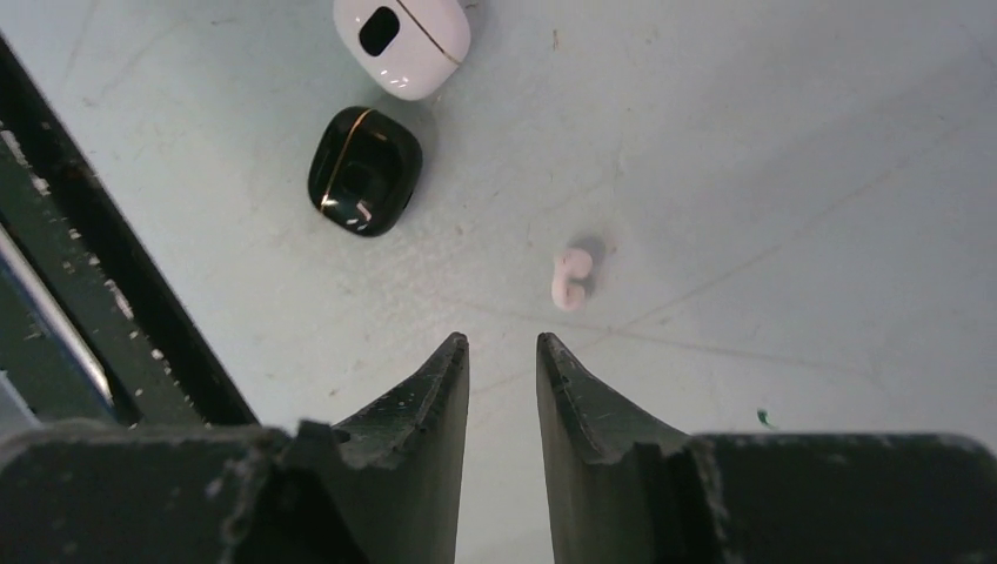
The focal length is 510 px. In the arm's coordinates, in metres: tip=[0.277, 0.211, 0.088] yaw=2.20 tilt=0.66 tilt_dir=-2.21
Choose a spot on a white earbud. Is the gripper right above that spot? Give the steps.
White earbud: at (573, 263)
Spot straight below the gripper: (544, 274)
Error right in the picture ≈ 0.014 m
Error up in the picture ≈ 0.007 m
Picture right, in the arm's axes = (cos(yaw), sin(yaw)) = (cos(2.20), sin(2.20)) = (-0.589, 0.808)
Picture up, in the arm's axes = (-sin(yaw), cos(yaw)) = (-0.808, -0.589)
Move = error right · picture right + error up · picture up = 0.014 · (-0.589, 0.808) + 0.007 · (-0.808, -0.589) = (-0.014, 0.007) m
Goal = tip + move = (0.277, 0.211) + (-0.014, 0.007) = (0.263, 0.218) m
Distance to move = √((-0.014)² + 0.007²) = 0.016 m
Lined up (within 0.02 m)? 0.016 < 0.02, so yes
